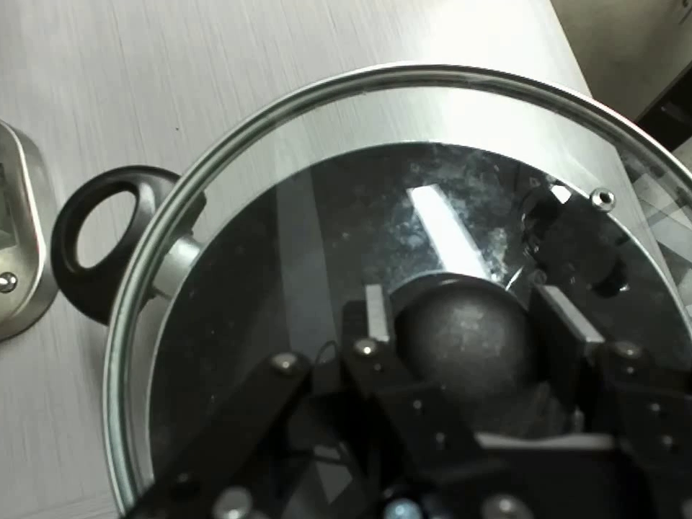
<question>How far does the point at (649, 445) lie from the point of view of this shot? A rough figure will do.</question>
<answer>9 centimetres</answer>
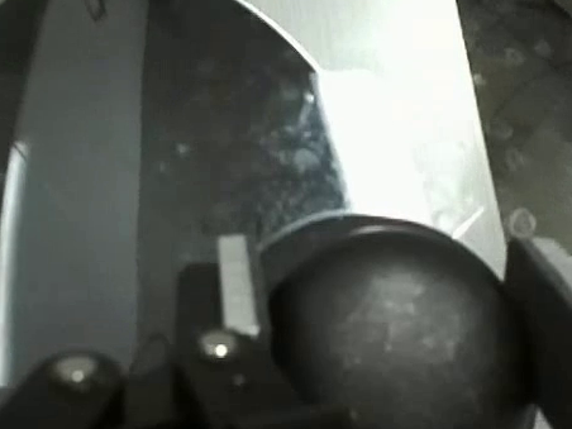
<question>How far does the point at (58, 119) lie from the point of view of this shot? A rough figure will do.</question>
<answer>22 centimetres</answer>
